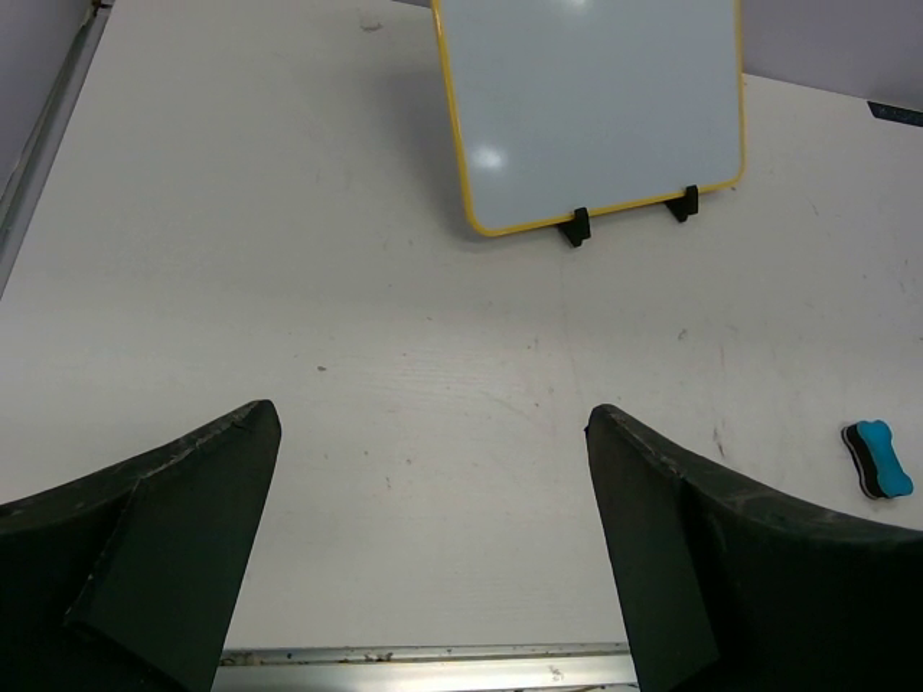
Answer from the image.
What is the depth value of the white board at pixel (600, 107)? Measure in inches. 21.7 inches
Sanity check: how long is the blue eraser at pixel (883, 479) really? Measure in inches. 2.8 inches
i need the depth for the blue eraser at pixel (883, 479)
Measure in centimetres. 51.7 centimetres
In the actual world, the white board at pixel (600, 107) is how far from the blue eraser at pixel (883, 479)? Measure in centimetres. 43.9 centimetres
